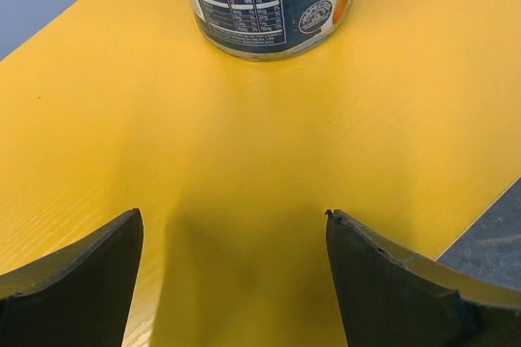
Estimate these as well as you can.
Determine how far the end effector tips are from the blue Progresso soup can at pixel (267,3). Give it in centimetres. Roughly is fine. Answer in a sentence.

Distance from the claw tips to the blue Progresso soup can at pixel (267,3) is estimated at 9 cm.

